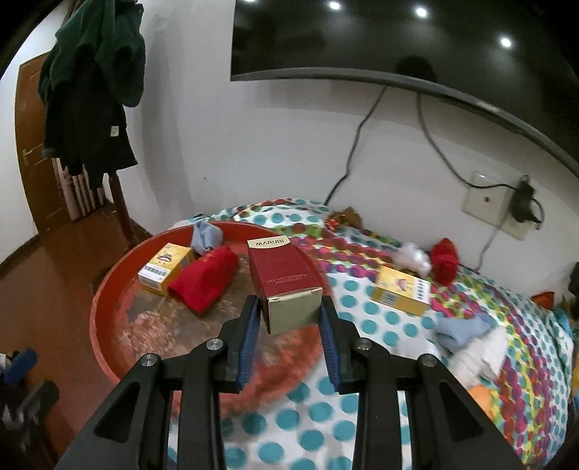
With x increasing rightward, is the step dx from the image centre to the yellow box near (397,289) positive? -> yes
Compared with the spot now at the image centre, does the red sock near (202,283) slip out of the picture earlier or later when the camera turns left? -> later
